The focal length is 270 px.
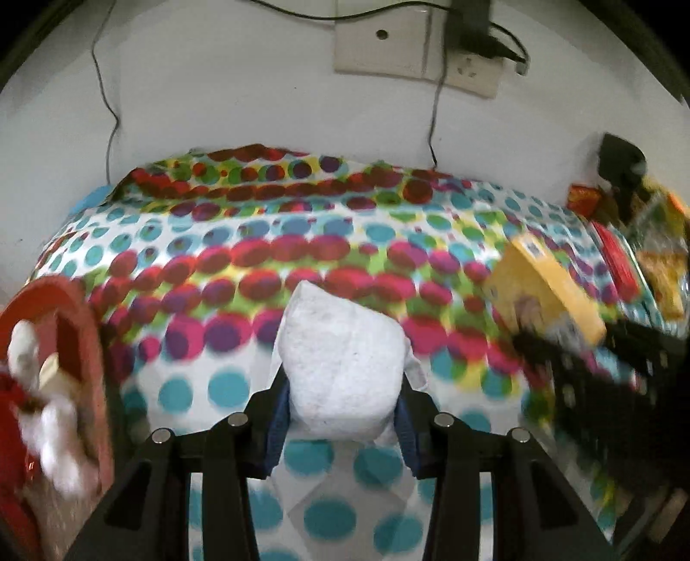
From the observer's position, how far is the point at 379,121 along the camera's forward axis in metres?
0.223

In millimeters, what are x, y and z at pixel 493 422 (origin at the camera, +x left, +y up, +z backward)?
(-87, -71, -119)

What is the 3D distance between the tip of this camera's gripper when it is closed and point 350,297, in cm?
5.2

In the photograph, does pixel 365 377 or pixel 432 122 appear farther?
pixel 432 122

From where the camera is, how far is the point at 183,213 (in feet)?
0.711

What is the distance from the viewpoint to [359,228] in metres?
0.211

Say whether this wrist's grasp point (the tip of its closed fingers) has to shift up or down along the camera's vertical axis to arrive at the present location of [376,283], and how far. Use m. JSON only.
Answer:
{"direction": "up", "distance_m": 0.044}

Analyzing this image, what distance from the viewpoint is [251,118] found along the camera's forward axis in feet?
0.697

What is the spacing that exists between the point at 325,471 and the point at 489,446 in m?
0.079

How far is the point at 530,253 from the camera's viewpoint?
131mm

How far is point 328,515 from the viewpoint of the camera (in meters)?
0.093

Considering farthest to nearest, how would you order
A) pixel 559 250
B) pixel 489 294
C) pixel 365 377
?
pixel 559 250 > pixel 489 294 > pixel 365 377

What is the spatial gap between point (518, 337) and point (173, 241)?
0.280 meters

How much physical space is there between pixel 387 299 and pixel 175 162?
272 mm

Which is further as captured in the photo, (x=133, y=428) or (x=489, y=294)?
(x=489, y=294)

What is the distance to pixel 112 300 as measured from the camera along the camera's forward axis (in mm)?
154

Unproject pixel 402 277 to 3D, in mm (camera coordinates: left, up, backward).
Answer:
(-43, 13, -180)

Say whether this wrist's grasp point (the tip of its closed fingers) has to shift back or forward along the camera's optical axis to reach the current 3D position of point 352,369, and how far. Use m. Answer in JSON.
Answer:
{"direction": "back", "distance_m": 0.037}

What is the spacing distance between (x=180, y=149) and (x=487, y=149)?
0.353 meters

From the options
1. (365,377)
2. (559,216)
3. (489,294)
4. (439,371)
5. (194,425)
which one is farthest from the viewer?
(559,216)

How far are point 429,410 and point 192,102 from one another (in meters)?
0.318

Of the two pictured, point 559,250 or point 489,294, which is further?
point 559,250

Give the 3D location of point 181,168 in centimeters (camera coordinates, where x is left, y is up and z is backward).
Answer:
(18.0, 14.6, -23.5)

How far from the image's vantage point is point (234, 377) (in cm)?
13.3

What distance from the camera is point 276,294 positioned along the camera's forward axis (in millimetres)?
168

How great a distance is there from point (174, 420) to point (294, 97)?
0.914 ft

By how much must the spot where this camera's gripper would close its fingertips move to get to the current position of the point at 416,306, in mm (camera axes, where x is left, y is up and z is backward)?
(-49, 29, -35)
